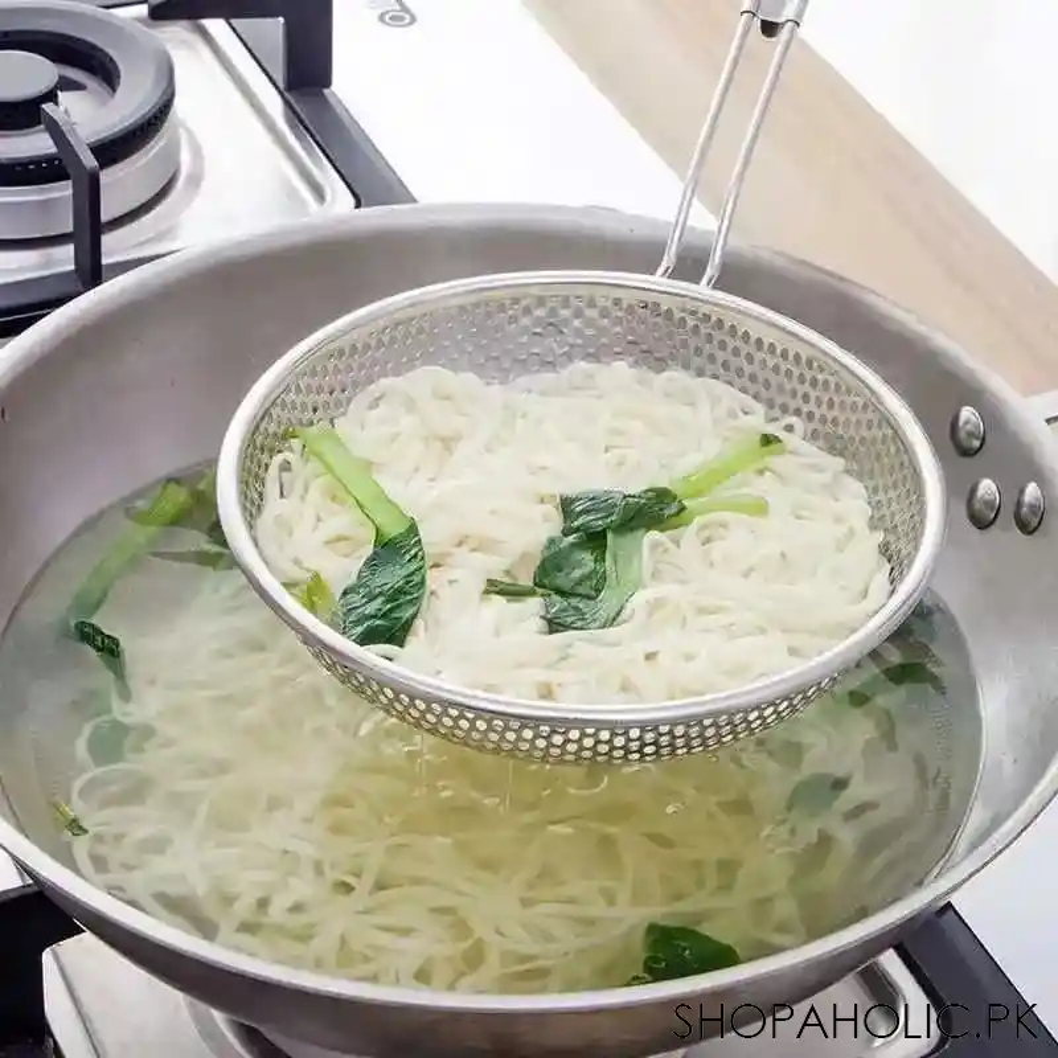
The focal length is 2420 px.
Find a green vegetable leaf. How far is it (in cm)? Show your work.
Pixel: (672, 495)
Opposite edges: (564, 527), (783, 450)
Apparent size = √((783 - 564)² + (527 - 450)²) = 232 px
Real size ≈ 6.5 cm
Depth = focal length · real size / apparent size = 2420 · 6.5 / 232 = 67.8 cm
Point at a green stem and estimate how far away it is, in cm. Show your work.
Pixel: (130, 548)
Opposite edges: (68, 619), (184, 486)
Apparent size = √((184 - 68)² + (619 - 486)²) = 176 px
Real size ≈ 5.2 cm
Depth = focal length · real size / apparent size = 2420 · 5.2 / 176 = 71.5 cm
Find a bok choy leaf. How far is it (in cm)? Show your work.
Pixel: (389, 558)
Opposite edges: (331, 426), (400, 646)
Apparent size = √((400 - 331)² + (646 - 426)²) = 231 px
Real size ≈ 6.2 cm
Depth = focal length · real size / apparent size = 2420 · 6.2 / 231 = 65.0 cm
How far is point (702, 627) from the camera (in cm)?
64.9
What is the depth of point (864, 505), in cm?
68.5
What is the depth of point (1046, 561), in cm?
67.2
